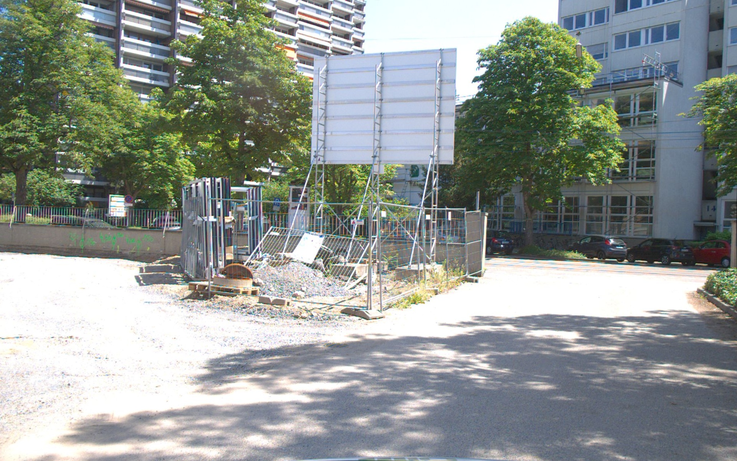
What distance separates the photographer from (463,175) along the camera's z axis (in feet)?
130

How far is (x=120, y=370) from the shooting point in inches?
270

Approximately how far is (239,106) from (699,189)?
38215 millimetres

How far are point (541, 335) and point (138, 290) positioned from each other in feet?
29.7

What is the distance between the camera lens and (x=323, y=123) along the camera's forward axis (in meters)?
21.2

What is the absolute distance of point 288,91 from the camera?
25928 millimetres

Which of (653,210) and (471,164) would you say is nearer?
(471,164)

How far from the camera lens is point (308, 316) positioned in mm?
10743

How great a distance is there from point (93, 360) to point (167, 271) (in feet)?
37.1

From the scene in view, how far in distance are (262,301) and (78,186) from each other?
5783cm

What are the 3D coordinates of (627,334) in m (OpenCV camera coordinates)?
(3.90, 1.58, 9.56)

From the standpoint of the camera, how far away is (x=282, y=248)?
72.7 ft

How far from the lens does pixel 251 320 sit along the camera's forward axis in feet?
33.7

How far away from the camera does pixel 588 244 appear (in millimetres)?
37399

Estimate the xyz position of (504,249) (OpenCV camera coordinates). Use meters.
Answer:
(7.98, 1.35, 38.17)

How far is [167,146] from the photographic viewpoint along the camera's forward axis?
4963 centimetres

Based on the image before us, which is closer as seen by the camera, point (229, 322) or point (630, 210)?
point (229, 322)

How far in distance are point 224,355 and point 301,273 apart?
6.85 meters

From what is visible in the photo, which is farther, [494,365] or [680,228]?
[680,228]

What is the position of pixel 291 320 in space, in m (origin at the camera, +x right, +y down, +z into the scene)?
(-1.42, 1.53, 10.54)

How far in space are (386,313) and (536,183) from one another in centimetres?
3220

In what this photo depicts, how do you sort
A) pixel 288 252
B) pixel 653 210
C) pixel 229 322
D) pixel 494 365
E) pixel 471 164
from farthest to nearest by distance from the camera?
pixel 653 210
pixel 471 164
pixel 288 252
pixel 229 322
pixel 494 365

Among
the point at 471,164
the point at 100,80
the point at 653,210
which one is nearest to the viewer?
the point at 100,80
